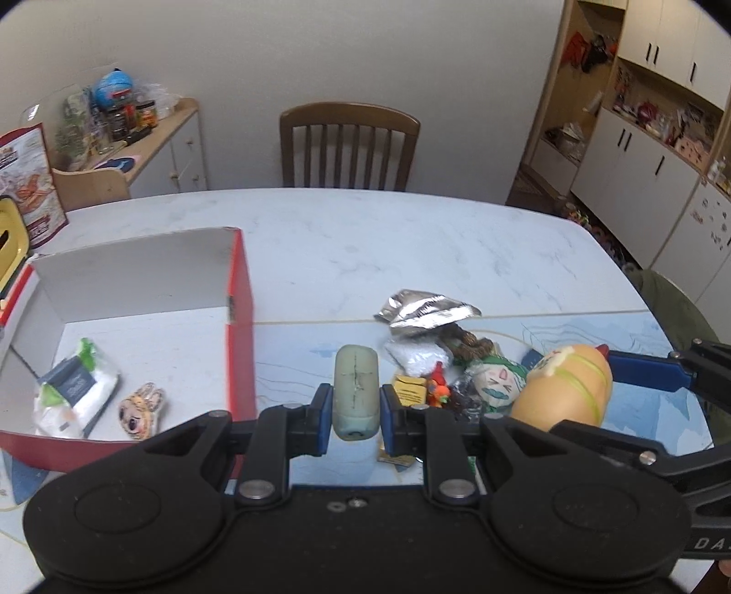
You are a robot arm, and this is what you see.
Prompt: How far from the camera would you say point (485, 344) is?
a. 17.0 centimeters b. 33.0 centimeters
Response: b

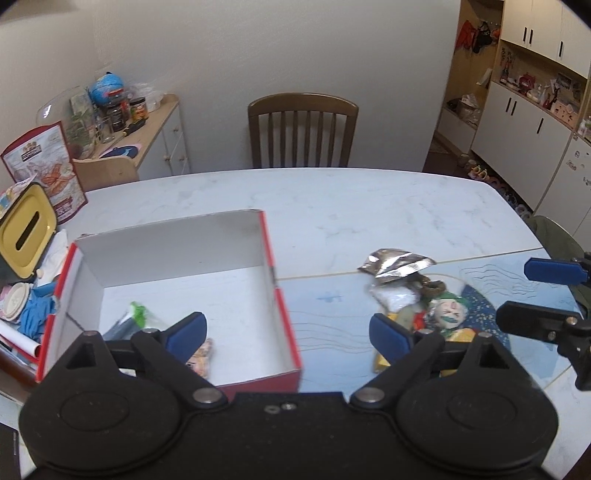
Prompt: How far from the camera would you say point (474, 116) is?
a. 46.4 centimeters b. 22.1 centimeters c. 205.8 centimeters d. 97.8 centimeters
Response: c

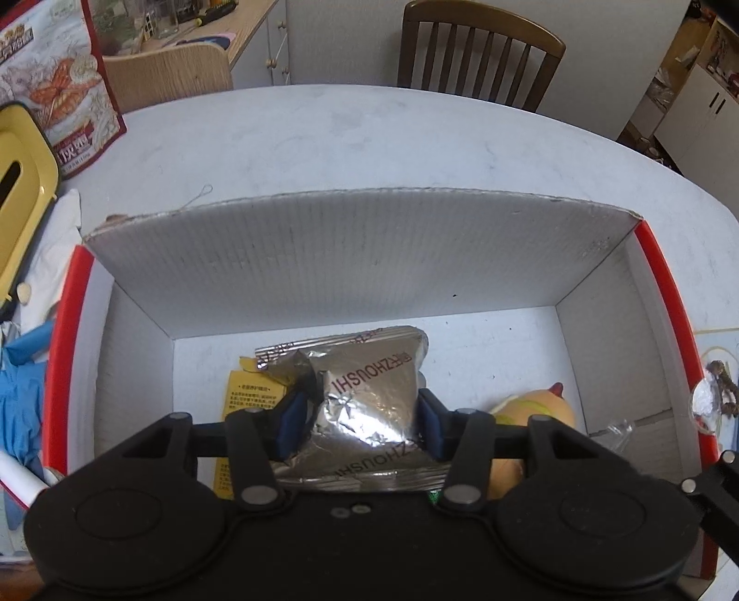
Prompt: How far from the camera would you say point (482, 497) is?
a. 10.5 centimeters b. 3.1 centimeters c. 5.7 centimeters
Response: c

